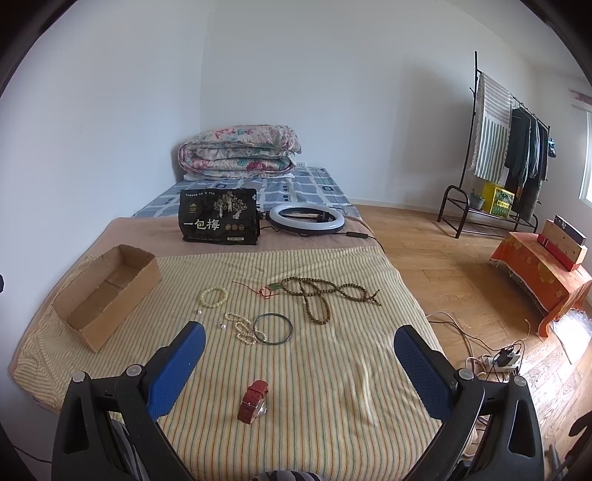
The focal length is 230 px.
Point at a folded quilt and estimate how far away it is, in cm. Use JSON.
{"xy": [239, 153], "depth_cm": 122.0}
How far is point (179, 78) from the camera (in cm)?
96.0
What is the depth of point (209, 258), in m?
0.552
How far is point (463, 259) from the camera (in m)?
1.264
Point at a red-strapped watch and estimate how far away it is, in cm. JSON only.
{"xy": [253, 401], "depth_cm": 22.9}
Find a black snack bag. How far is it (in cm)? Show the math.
Pixel: (219, 221)
Edge pixels: (219, 188), (219, 244)
Span in the image = 244 − 188 = 56 px
Physical span ≈ 15.5 cm
Depth = focal length × physical span ÷ span in the image = 230 × 15.5 ÷ 56 = 63.7 cm
